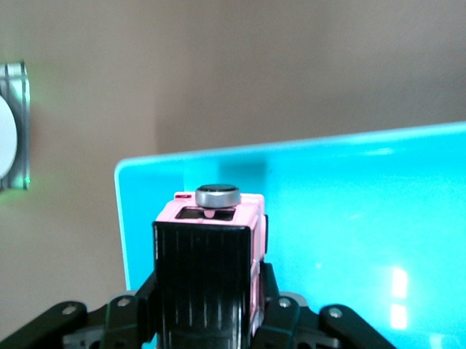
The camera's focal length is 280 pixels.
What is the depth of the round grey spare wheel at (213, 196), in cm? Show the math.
Real size ≈ 2.1 cm
Opposite edges: (195, 196), (239, 196)
Size in pixels = 239 - 195 = 44 px
Depth = focal length * real size / size in pixels = 280 * 2.1 / 44 = 13.4 cm
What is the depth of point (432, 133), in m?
0.182
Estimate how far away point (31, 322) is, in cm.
10.2
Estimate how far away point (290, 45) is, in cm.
29.0
